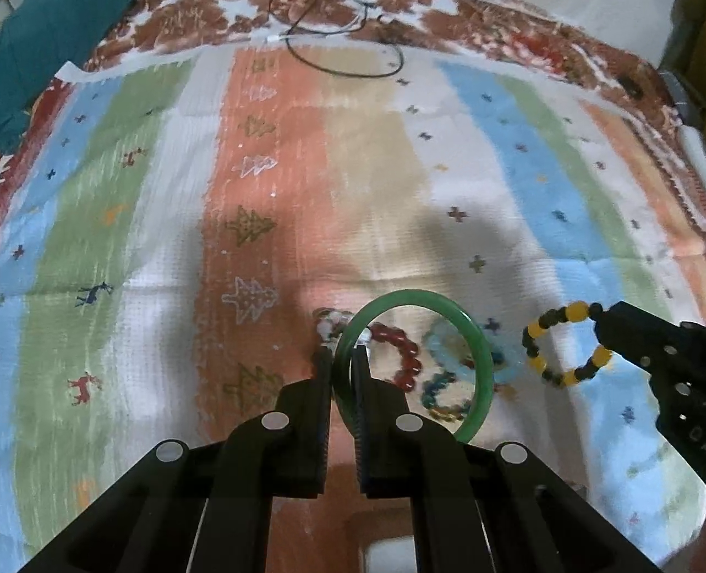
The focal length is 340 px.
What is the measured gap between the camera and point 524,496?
0.051m

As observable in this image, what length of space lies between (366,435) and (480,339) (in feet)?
0.250

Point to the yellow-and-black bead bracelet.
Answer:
(549, 375)

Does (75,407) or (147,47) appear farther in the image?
(147,47)

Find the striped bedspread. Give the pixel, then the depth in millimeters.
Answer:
(115,221), 251 millimeters

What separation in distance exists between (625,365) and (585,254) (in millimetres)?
128

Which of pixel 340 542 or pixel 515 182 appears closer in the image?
pixel 340 542

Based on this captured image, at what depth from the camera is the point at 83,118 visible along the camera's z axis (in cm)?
31.2

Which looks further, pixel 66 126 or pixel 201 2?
pixel 201 2

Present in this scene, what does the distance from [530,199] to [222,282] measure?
32.4 centimetres

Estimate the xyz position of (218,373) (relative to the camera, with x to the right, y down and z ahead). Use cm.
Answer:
(-8.9, 5.9, 20.9)

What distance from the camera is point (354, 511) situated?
0.184m

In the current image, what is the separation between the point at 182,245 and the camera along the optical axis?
0.812 ft

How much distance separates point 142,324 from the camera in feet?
0.701

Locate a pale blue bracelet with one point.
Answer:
[445, 347]

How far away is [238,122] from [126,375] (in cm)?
27.6

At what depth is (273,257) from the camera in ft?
0.849

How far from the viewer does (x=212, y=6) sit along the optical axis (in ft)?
1.472

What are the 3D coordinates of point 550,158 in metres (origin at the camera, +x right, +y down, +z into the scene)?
(0.272, -0.172, 0.381)

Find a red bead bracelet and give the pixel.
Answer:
(404, 347)

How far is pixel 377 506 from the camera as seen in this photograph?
0.616 ft

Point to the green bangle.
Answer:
(481, 353)
